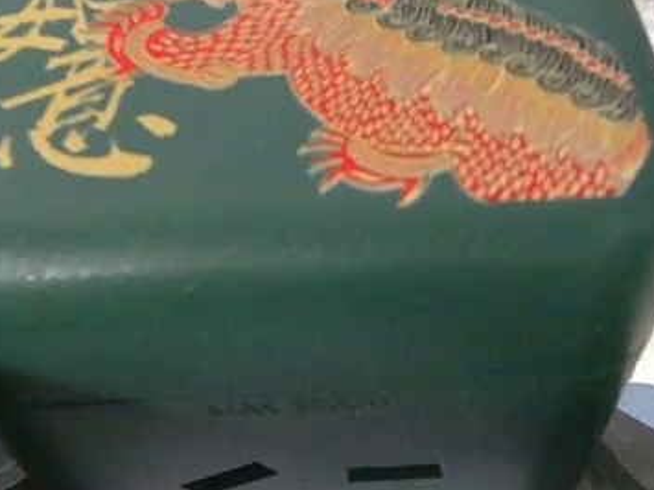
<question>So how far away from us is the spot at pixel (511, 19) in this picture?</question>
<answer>It's about 2.4 inches away.</answer>
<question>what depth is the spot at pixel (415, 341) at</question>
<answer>I'd estimate 2.1 inches.</answer>
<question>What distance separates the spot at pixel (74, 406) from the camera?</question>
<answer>It's about 2.4 inches away.</answer>
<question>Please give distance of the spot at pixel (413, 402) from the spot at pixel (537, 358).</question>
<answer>About 0.4 inches apart.</answer>
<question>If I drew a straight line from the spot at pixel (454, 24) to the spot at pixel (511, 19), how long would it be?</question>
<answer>~0.2 inches</answer>
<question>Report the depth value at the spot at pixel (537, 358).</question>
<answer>2.2 inches from the camera.</answer>
